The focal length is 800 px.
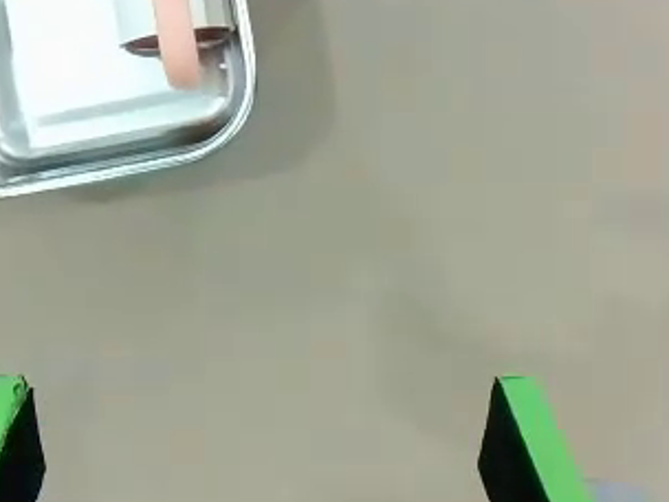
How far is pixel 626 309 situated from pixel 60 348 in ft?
0.807

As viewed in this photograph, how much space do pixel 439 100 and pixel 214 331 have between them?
132mm

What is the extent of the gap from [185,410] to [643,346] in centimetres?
20.4

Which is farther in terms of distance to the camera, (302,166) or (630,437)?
(630,437)

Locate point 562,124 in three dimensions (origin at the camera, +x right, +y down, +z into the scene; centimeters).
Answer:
(9.6, -5.2, 32.3)

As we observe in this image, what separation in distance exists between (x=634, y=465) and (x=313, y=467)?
15.1cm

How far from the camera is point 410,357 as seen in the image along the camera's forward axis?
1.103ft

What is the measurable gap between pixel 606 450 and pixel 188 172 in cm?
22.5

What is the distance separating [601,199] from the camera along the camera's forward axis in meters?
0.329

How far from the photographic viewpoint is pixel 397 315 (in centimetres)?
33.3

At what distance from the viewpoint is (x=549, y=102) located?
1.052 ft

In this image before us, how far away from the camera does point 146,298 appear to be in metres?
0.326

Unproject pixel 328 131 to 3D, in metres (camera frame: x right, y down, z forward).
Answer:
(-0.002, -0.048, 0.319)

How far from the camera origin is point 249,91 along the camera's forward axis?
0.260m

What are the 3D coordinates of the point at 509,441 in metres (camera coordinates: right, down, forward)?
(0.030, 0.032, 0.131)

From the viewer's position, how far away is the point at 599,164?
1.070 ft

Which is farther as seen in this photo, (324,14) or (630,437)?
(630,437)

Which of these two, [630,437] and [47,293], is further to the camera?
[630,437]

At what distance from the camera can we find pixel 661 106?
32.3 centimetres

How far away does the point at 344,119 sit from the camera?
0.318 metres

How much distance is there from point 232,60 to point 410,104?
0.077 metres
